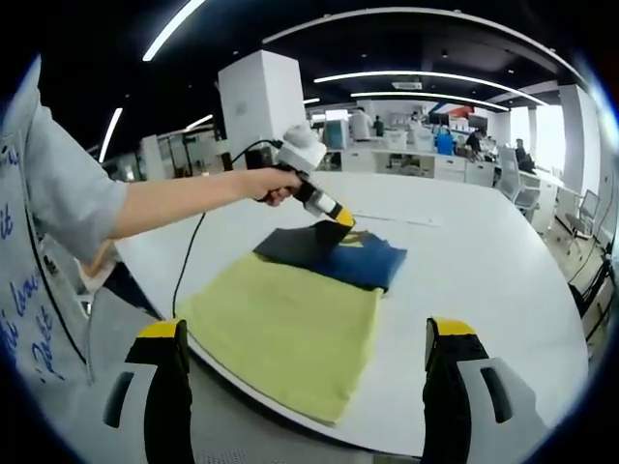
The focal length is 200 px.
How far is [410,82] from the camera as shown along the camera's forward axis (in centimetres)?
420.6

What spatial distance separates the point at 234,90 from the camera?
8.633ft

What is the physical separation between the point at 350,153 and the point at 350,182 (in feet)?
5.263

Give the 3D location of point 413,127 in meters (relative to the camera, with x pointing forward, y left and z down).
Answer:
(1.965, -1.279, -1.263)

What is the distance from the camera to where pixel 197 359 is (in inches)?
10.15

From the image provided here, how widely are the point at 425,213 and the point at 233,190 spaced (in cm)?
59.8

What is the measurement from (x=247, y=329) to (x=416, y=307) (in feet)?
0.948

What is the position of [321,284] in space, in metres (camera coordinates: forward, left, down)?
(0.390, -0.030, 0.100)

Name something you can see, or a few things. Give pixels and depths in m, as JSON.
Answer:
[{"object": "garment", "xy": [290, 324], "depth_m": 0.312}]

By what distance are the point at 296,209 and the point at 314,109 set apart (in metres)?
6.286

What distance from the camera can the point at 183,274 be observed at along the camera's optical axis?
47.0 centimetres

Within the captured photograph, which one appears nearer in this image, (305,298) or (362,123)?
(305,298)

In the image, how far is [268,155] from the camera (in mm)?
2853

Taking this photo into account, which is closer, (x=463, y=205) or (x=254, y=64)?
(x=463, y=205)

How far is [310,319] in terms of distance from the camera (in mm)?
317

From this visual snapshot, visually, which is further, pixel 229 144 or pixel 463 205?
pixel 229 144

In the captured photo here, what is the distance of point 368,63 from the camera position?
3.403 metres

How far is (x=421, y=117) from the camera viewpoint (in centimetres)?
488.5
